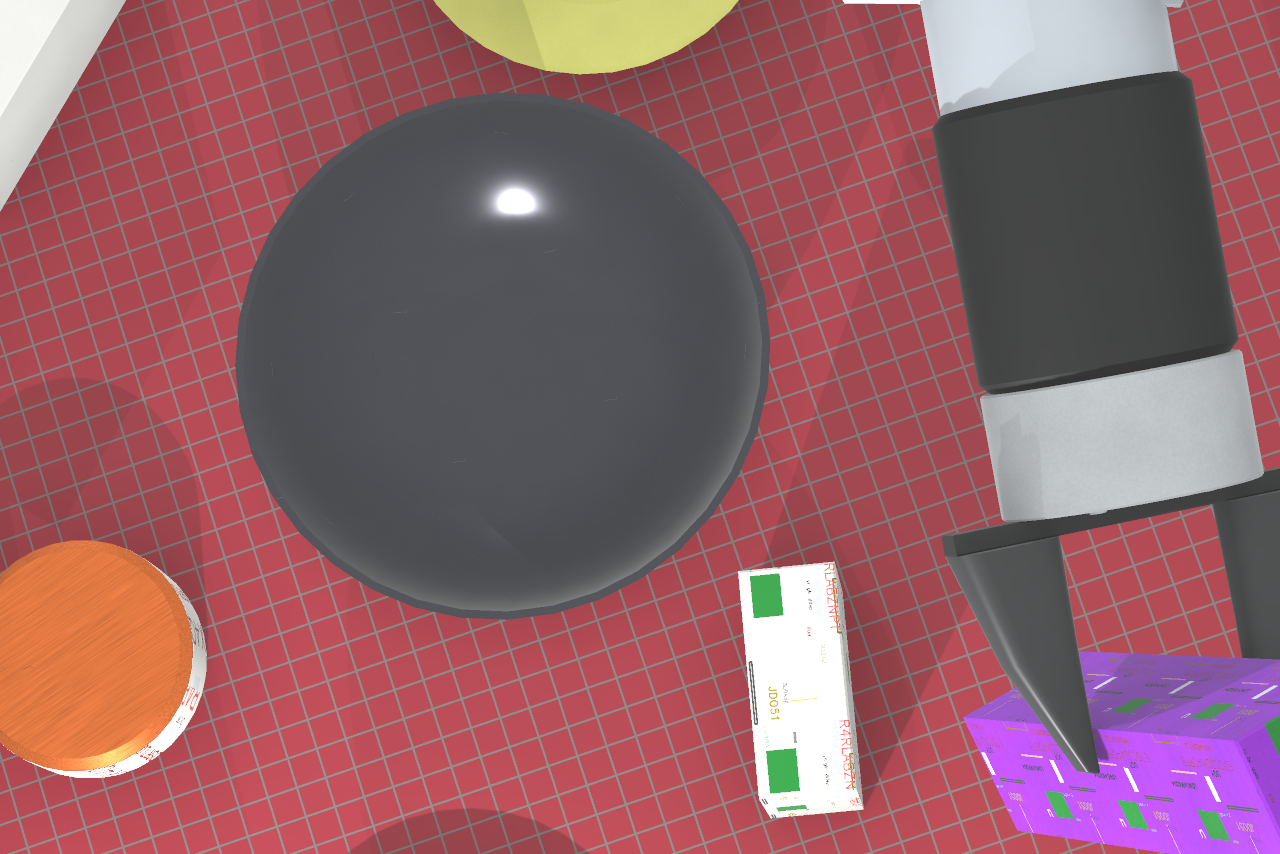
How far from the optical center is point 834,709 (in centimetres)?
137.8

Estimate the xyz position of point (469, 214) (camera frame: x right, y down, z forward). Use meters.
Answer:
(-0.064, -0.079, 1.485)

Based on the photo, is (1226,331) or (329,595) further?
(329,595)

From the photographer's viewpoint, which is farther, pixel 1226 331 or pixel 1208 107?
pixel 1208 107

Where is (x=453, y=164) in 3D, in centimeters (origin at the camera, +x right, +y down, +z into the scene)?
(-6.9, -9.7, 147.1)

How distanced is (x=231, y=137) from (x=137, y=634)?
20.0 centimetres

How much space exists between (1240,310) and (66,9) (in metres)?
0.45

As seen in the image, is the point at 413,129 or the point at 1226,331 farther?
the point at 413,129

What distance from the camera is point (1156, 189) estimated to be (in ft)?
3.56

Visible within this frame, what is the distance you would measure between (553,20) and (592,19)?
0.01 meters

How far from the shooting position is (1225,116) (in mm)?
1482

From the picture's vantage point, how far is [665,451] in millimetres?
1463

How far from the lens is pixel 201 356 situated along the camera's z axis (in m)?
1.50

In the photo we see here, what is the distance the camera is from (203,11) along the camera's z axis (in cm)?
152.5

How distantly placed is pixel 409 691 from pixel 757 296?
0.649 feet

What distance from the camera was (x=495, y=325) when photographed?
148.7 cm

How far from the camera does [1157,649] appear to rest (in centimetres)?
144.7
